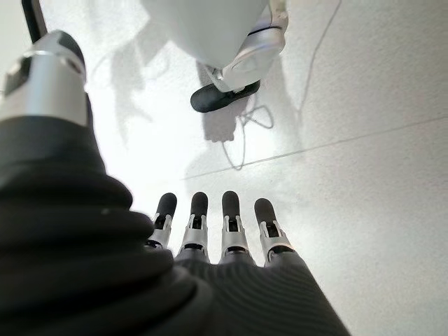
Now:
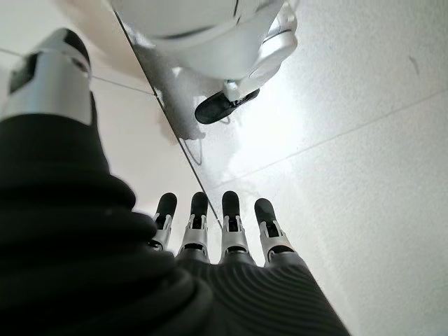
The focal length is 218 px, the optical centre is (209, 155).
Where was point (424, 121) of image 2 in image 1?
[301, 167]
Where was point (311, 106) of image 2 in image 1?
[205, 134]
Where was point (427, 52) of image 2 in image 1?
[309, 103]
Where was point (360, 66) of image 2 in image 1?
[249, 107]
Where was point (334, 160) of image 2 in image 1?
[220, 189]
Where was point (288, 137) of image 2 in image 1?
[182, 160]
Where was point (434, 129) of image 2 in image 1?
[310, 176]
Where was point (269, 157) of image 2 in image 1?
[164, 176]
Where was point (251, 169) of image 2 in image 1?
[146, 184]
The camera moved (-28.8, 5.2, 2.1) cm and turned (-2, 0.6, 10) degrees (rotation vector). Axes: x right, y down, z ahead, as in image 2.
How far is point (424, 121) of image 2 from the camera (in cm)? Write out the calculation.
In image 1: (301, 167)
Lens distortion: too large to triangulate
Depth ≈ 54.5 cm
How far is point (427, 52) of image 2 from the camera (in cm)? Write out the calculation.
In image 1: (309, 103)
Lens distortion: too large to triangulate
Depth ≈ 51.9 cm
